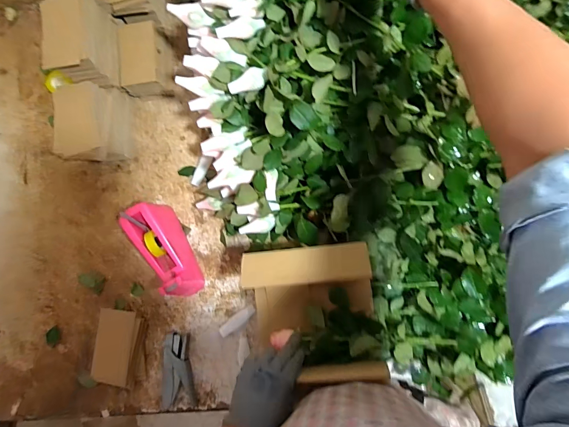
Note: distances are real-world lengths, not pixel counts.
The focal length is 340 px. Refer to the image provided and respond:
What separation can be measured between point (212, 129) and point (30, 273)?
1.777 ft

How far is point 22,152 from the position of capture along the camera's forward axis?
0.788 metres

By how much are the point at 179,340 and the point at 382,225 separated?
1.578 feet

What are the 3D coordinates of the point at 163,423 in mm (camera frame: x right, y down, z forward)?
(-475, 825, 1313)

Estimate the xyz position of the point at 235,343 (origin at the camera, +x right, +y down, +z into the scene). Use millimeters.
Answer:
(-103, 269, 694)

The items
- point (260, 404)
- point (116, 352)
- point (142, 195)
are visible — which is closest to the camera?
point (260, 404)

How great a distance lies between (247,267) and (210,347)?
241mm

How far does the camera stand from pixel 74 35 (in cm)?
64.0

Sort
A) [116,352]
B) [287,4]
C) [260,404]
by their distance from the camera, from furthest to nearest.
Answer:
[116,352]
[287,4]
[260,404]

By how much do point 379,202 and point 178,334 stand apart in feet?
1.611

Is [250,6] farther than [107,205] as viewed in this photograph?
No

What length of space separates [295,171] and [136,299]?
448 mm

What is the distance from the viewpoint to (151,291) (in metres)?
0.730

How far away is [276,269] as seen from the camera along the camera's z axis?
60.2cm

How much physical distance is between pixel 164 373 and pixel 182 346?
0.062m

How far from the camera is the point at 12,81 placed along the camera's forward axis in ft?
2.678

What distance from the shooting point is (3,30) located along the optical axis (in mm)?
828

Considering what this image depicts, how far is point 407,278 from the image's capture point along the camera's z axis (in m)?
0.635

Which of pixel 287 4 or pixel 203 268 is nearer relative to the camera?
pixel 287 4

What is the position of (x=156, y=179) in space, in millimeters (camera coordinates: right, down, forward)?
(-292, -76, 758)

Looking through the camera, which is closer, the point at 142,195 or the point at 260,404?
the point at 260,404

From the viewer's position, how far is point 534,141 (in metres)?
0.270

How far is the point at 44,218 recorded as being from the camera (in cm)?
76.7
